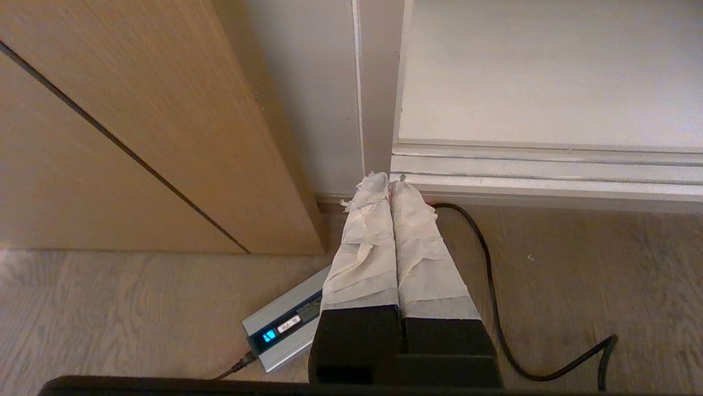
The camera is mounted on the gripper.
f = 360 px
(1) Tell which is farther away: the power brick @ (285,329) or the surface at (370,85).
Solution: The power brick @ (285,329), it's more distant.
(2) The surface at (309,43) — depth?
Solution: That's 36.8 cm.
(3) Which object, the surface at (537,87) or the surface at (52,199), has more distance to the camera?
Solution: The surface at (537,87) is further.
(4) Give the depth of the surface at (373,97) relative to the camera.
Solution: 46.2 cm or so.
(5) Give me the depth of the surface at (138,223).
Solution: Looks like 57.6 cm.
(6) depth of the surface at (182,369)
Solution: 66.7 cm from the camera.
